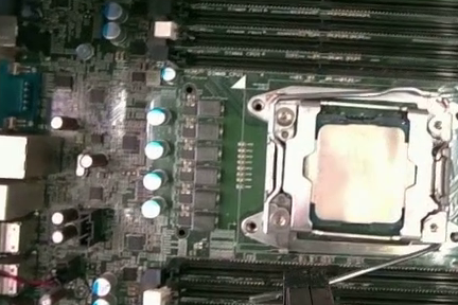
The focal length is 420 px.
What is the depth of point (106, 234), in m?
0.193
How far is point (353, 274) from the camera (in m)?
0.190
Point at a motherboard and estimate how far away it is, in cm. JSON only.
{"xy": [256, 126], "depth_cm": 19.4}
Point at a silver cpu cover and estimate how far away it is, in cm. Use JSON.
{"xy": [345, 174], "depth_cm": 18.6}
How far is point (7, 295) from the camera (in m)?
0.182
